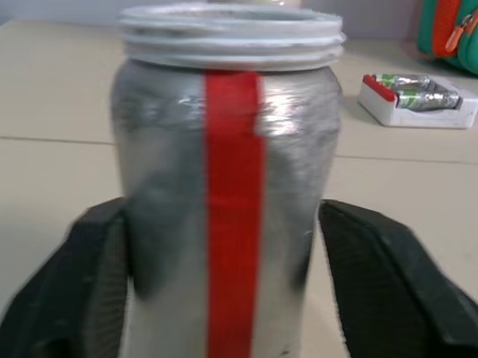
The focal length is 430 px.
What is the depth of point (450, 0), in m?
0.439
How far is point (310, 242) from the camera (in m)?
0.085
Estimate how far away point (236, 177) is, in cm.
7.2
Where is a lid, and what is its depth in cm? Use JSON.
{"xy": [223, 36], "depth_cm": 6.8}
